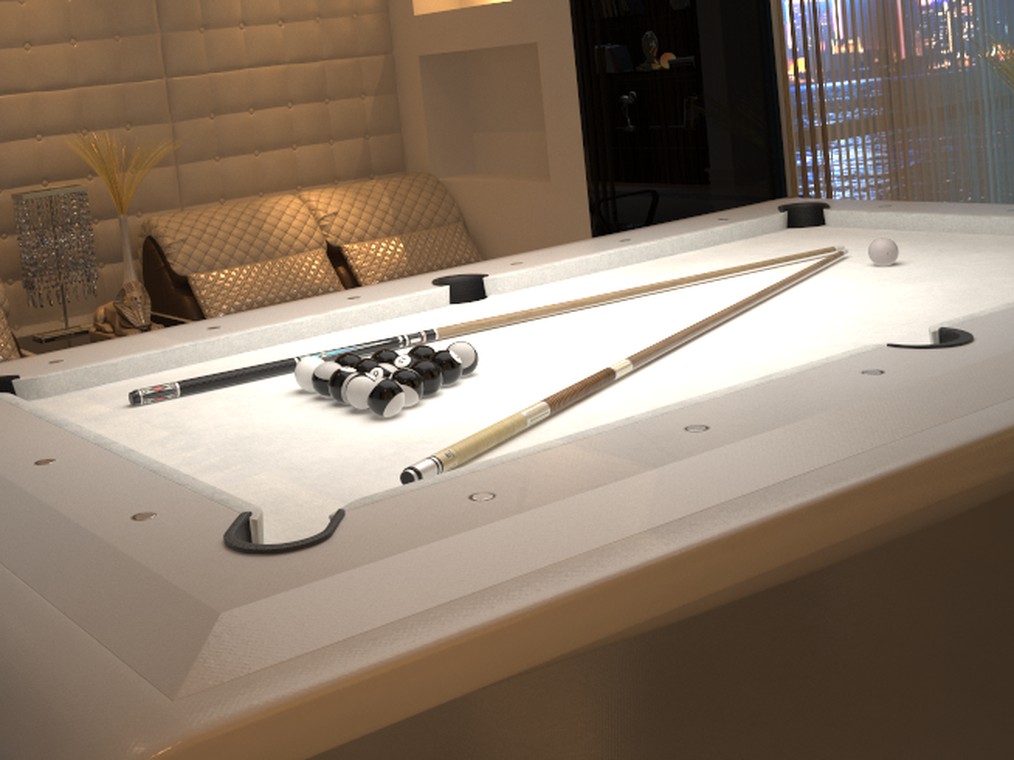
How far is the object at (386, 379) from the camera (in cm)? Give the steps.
Edge pixels: (296, 380), (477, 362)
True size ≈ 28.9 cm
Size in pixels = √((477 − 296)² + (380 − 362)²) = 182 px
Focal length ≈ 1370 px
Distance from the camera = focal length × true size ÷ size in pixels = 1370 × 28.9 ÷ 182 = 217.5 cm
